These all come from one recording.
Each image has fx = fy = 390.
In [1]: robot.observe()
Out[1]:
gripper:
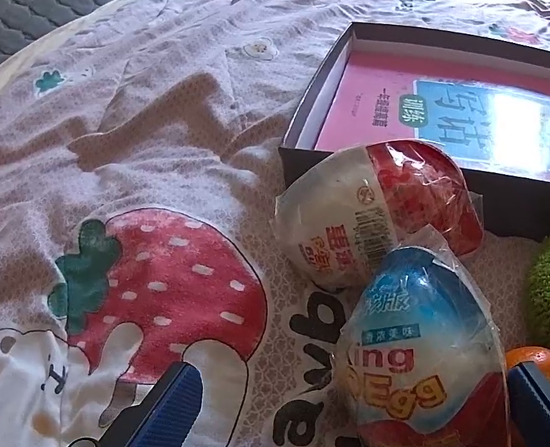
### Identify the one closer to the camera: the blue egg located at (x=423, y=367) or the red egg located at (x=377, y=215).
blue egg

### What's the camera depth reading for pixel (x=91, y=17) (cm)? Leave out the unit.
54

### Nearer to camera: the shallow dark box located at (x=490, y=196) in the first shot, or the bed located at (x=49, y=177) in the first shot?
shallow dark box

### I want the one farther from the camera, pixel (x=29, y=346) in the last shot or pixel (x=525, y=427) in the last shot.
pixel (x=29, y=346) in the last shot

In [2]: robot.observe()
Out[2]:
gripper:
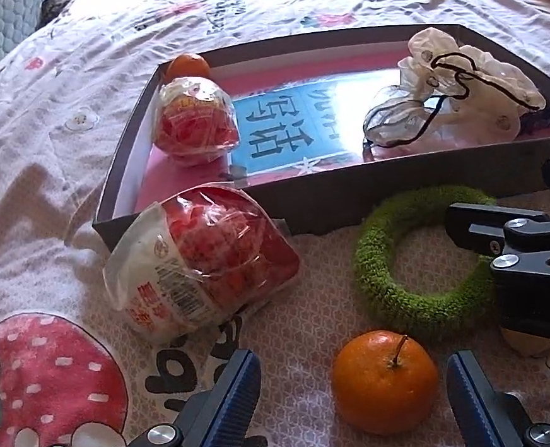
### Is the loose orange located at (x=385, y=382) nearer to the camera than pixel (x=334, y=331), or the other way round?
loose orange located at (x=385, y=382)

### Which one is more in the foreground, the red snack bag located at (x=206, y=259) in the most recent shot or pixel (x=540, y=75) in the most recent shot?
red snack bag located at (x=206, y=259) in the most recent shot

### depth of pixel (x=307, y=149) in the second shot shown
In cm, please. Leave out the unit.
23

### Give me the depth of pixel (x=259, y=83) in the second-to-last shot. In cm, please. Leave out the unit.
29

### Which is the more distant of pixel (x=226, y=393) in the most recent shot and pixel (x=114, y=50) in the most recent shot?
pixel (x=114, y=50) in the most recent shot

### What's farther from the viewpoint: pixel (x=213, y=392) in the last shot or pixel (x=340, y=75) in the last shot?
pixel (x=340, y=75) in the last shot

